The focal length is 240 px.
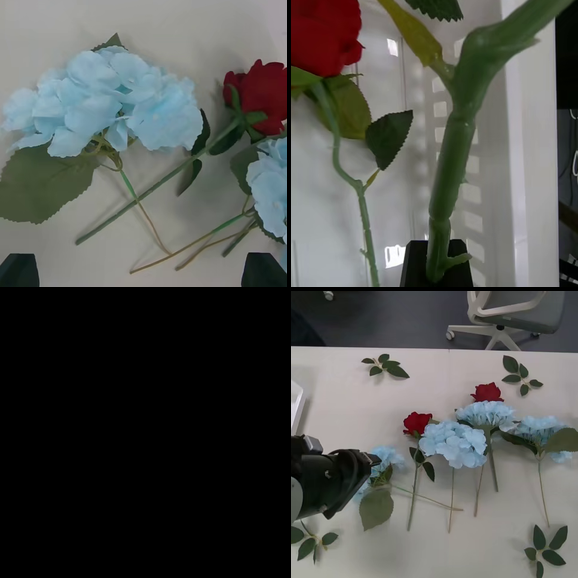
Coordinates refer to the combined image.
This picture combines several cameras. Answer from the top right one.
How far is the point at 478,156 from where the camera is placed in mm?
196

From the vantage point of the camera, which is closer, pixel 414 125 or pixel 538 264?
pixel 414 125

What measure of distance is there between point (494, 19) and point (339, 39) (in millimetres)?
110

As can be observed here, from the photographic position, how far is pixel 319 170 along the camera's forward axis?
0.651 feet

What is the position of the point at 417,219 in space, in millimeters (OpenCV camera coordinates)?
(-17, 79, 251)

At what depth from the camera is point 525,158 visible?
0.339 m

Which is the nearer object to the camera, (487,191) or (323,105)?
(323,105)

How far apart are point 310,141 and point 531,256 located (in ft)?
1.108

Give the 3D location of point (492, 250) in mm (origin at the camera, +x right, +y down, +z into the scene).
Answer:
(47, 87, 196)

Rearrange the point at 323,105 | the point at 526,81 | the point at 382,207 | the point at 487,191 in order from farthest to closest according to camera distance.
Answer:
the point at 526,81
the point at 382,207
the point at 487,191
the point at 323,105

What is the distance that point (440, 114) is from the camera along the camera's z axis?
0.232 meters

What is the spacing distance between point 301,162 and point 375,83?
3.76 inches

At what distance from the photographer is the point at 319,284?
205mm

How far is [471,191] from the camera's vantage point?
20.9 centimetres

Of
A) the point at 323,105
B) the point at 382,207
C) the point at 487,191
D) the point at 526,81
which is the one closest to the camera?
the point at 323,105

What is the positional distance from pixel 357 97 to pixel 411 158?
0.087 m

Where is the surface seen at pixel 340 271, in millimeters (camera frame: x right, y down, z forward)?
(-84, 114, 213)

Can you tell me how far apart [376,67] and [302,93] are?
7.0 centimetres

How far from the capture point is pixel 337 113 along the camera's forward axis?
17.5 cm

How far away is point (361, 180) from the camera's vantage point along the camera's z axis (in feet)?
0.719

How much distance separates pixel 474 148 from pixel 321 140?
0.130 m

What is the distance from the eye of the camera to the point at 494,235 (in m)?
0.193

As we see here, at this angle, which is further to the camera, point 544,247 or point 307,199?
point 544,247
